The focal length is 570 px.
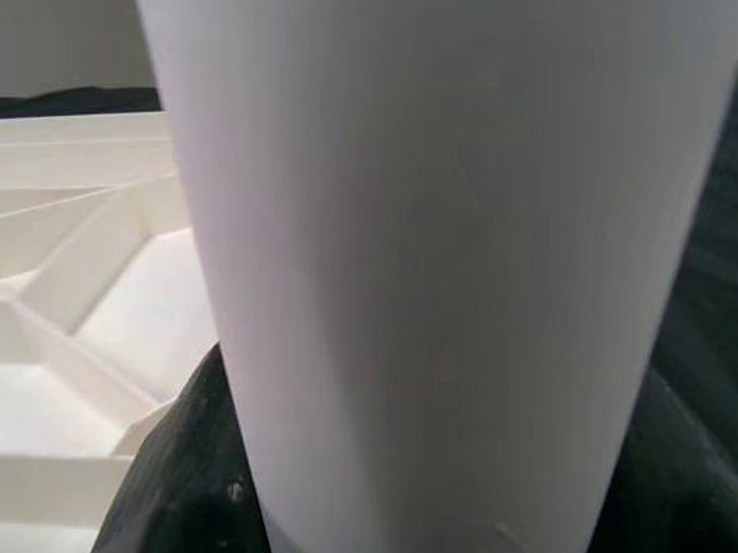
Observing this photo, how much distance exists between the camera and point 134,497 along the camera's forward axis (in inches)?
2.32

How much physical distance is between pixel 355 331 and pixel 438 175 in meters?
0.017

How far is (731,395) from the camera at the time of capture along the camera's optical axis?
0.856ft

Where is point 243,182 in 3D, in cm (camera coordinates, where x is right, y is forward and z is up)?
(-1.1, 5.0, 0.9)

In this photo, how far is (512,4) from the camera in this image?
0.040 metres

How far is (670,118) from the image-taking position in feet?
0.156

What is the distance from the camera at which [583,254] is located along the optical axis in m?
0.051

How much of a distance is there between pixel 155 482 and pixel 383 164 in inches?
1.63

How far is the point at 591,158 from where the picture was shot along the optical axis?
46 mm

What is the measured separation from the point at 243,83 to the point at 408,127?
0.56 inches

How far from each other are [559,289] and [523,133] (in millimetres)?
15

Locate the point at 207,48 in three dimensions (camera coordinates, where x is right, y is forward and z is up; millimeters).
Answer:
(-13, 46, 19)

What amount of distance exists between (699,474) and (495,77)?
4.6cm

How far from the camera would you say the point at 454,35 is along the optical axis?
4.0cm

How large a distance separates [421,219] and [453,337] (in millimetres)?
12

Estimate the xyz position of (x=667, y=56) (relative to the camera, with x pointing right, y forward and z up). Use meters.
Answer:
(0.023, 0.044, 0.017)

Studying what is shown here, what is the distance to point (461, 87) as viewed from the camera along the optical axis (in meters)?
0.042

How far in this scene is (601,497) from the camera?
61mm
